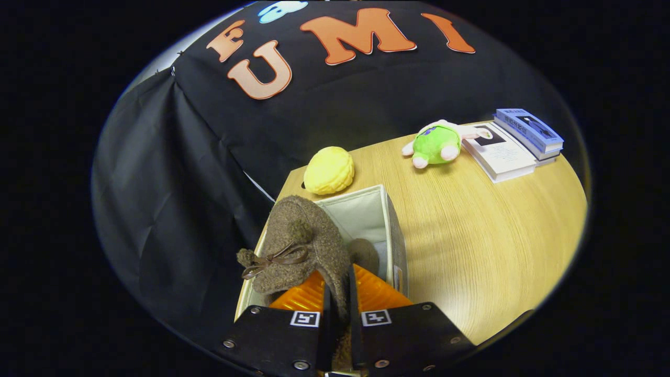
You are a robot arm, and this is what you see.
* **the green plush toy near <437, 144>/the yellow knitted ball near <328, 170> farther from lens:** the yellow knitted ball
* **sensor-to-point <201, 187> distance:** 63 cm
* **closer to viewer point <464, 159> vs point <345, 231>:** point <345, 231>
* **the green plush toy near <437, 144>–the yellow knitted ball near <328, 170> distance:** 29 cm
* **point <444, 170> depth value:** 38 cm
